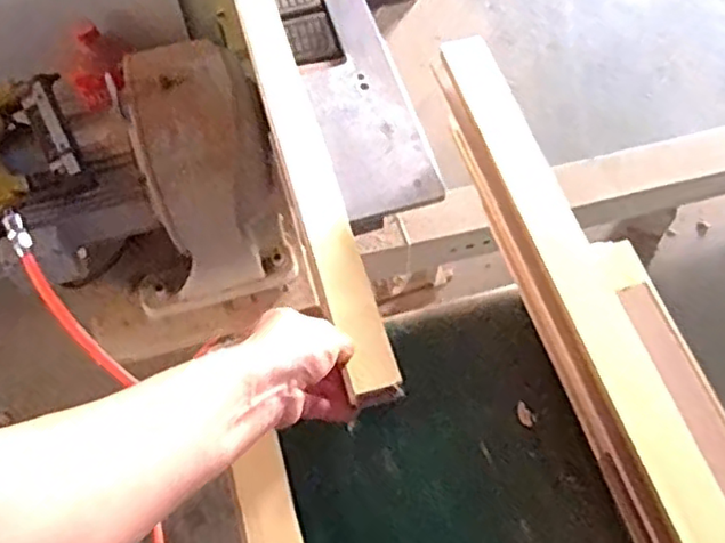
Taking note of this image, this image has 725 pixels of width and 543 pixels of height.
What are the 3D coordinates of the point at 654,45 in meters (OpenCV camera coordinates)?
(0.763, -0.594, 1.917)

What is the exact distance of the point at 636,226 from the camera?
1.50 m

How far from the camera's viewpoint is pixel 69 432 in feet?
1.31

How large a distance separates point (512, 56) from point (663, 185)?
0.66 metres

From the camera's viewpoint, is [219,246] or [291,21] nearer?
[291,21]

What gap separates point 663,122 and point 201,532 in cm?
144.7

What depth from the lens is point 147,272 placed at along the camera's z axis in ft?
3.37

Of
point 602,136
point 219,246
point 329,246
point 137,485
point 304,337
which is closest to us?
point 137,485

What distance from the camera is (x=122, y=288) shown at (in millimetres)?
1031

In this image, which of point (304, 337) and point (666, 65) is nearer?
point (304, 337)

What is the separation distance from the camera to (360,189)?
71.5 cm

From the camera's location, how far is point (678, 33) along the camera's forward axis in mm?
1918

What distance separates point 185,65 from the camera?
914 mm

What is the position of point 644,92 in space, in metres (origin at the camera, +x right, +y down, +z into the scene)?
(0.719, -0.458, 1.878)

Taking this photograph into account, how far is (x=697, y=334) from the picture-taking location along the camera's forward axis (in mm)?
1681

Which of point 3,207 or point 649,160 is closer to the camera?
point 3,207

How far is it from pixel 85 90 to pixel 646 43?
150.1cm

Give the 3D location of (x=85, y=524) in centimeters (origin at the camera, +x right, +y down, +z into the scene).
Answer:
(-13.6, 12.4, 36.2)

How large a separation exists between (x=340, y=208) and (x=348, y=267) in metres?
0.06

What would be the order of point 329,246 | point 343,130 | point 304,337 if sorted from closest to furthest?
1. point 304,337
2. point 329,246
3. point 343,130

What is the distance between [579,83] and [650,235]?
575 mm

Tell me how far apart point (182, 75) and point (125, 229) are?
0.23m

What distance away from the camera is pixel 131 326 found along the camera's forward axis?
3.352 ft
